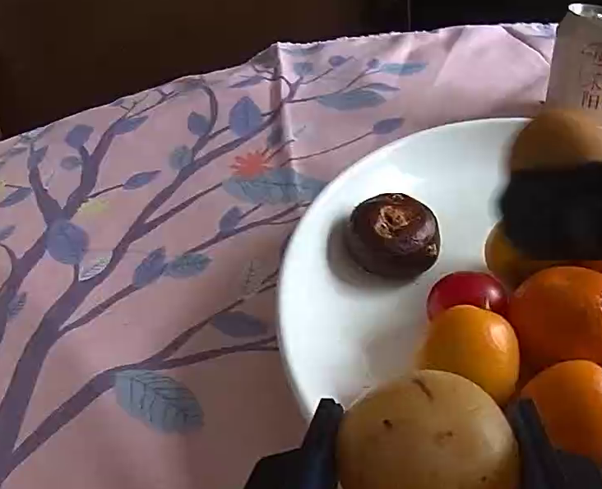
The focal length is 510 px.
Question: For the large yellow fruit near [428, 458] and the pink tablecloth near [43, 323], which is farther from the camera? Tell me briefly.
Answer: That would be the pink tablecloth.

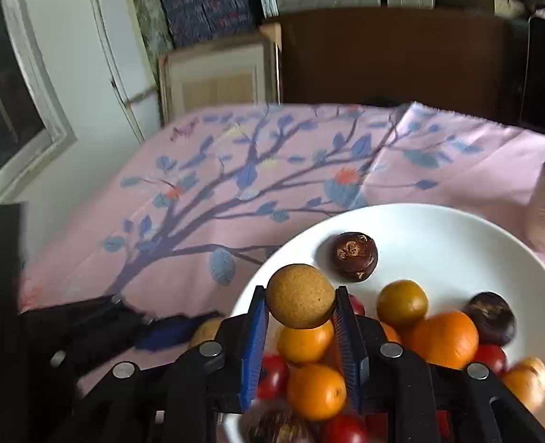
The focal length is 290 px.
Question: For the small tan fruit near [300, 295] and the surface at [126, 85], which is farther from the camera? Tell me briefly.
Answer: That would be the surface at [126, 85].

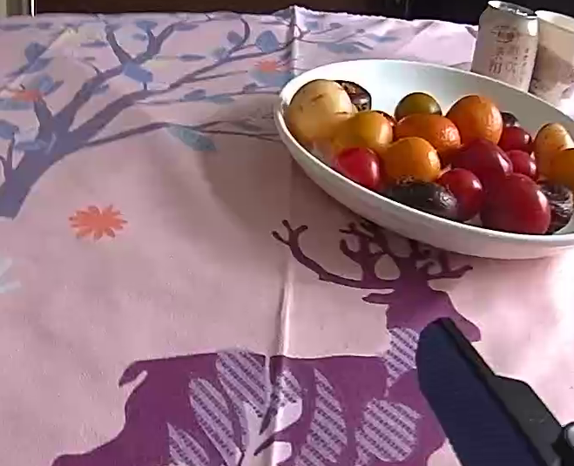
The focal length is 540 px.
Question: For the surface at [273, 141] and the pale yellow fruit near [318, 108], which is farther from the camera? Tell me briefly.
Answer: That would be the surface at [273, 141].

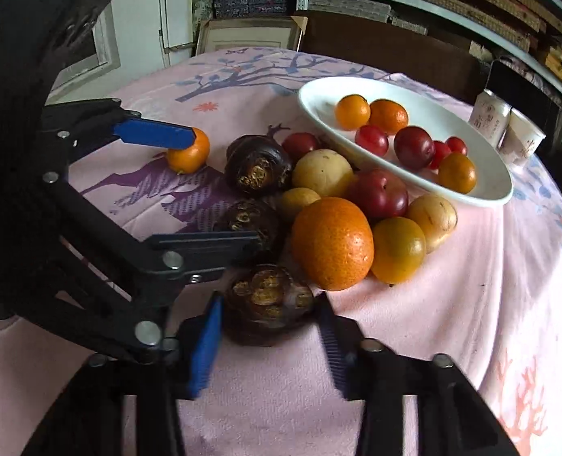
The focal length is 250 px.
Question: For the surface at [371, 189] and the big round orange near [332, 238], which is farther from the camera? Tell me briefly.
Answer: That would be the surface at [371, 189].

